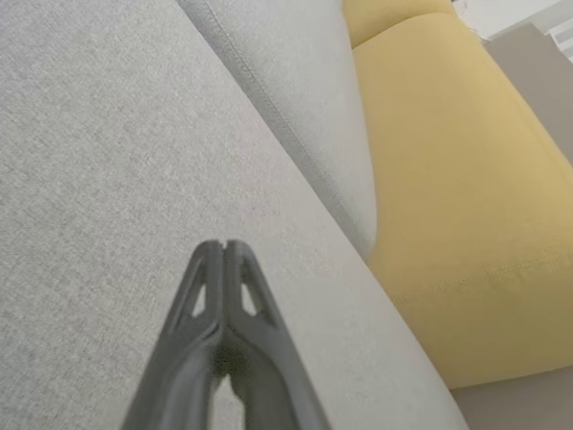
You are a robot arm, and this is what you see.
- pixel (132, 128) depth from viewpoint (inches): 10
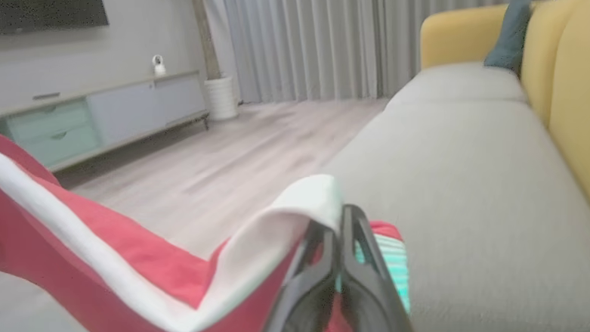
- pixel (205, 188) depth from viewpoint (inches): 76
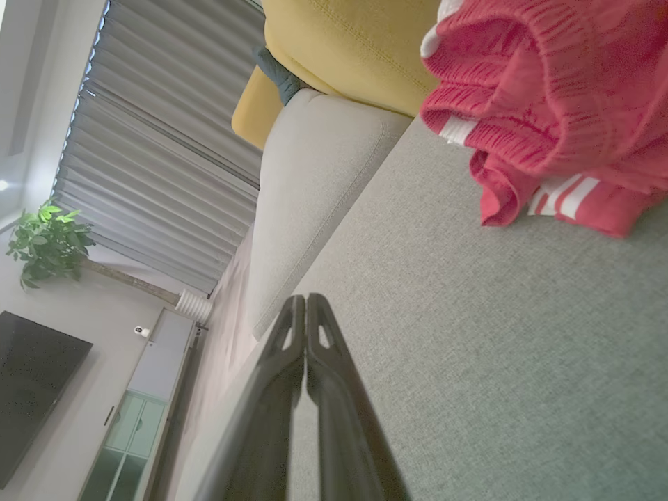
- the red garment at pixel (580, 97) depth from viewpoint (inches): 5
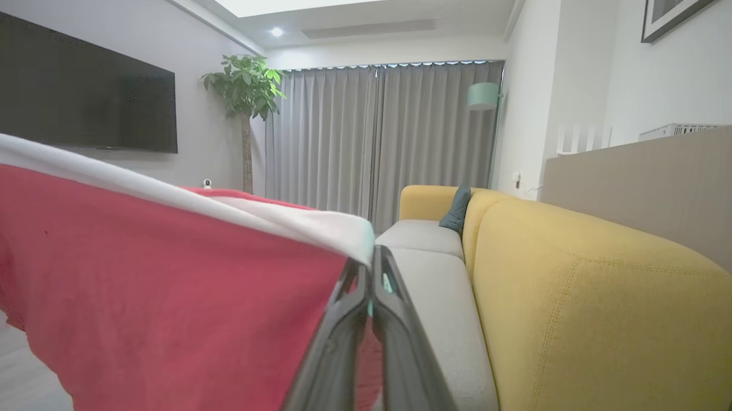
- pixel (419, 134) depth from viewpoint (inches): 148
